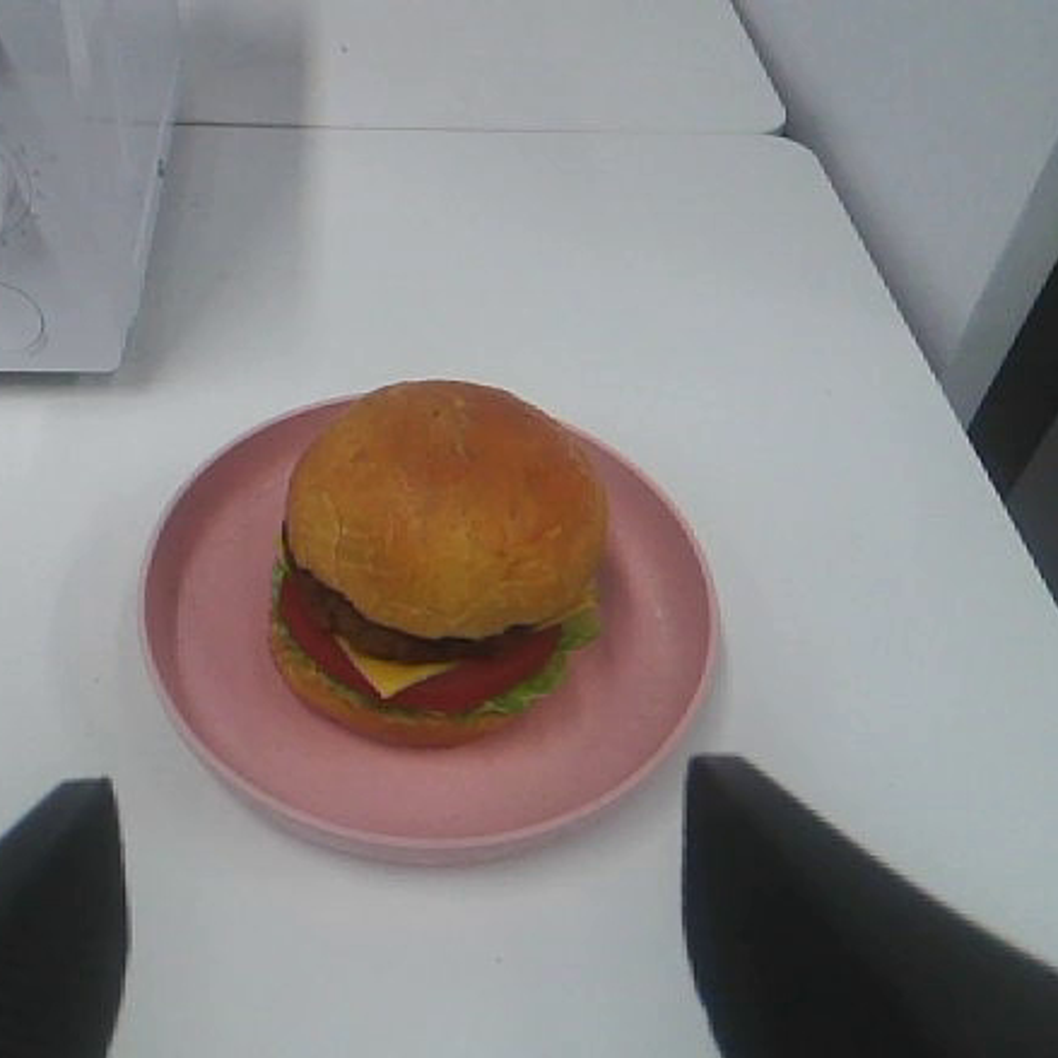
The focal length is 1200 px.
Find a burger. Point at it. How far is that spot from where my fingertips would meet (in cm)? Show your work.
Where the fingertips would meet: pixel (439, 940), depth: about 11.6 cm
Burger: pixel (432, 601), depth: about 35.9 cm
Ahead = object depth - fingertip depth = 35.9 - 11.6 = 24.3 cm
Right of the fingertips: about 0.8 cm
Down from the fingertips: about -1.9 cm
Total distance = sqrt(ahead^2 + right^2 + down^2) = sqrt(24.3^2 + 0.8^2 + (-1.9)^2) = 24.4 cm
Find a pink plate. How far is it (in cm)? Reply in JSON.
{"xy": [492, 796], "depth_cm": 39.6}
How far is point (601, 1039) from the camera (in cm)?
35.3
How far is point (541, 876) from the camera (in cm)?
38.7
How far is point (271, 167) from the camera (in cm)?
67.7
